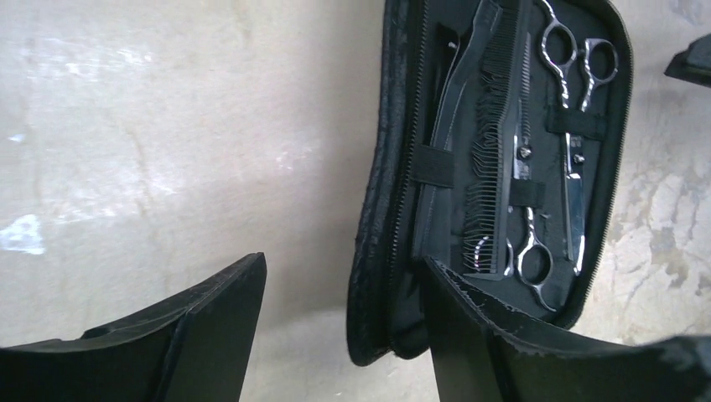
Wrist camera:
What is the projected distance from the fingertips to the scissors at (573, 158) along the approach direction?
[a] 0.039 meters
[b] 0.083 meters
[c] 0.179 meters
b
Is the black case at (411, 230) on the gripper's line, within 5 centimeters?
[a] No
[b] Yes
b
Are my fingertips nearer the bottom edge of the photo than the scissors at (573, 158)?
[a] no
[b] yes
b
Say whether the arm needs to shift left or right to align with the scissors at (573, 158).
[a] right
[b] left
a
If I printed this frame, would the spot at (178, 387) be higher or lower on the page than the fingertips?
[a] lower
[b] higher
a
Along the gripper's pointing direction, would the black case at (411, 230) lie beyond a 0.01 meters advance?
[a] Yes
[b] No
a
